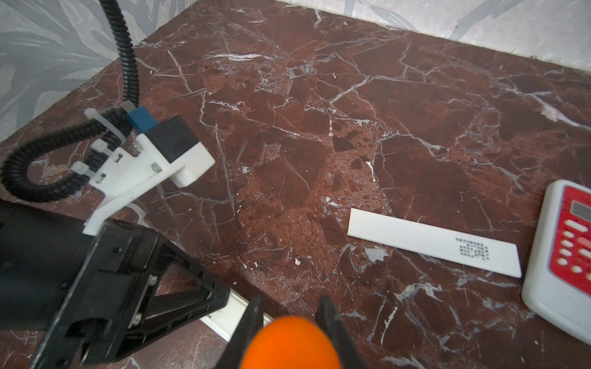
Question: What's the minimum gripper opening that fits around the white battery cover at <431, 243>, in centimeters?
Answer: Approx. 2.9 cm.

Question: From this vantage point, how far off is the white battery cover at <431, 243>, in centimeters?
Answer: Approx. 20.2 cm.

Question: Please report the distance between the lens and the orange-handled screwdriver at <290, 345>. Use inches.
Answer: Approx. 2.4 in.

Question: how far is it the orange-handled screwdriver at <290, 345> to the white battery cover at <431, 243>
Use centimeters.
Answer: Approx. 19.9 cm.

